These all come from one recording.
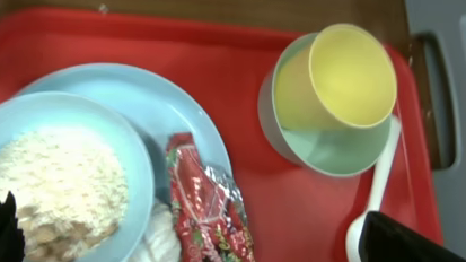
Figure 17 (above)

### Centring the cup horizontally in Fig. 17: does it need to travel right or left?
left

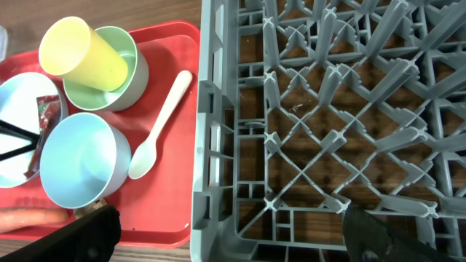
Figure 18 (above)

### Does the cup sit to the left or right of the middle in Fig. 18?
left

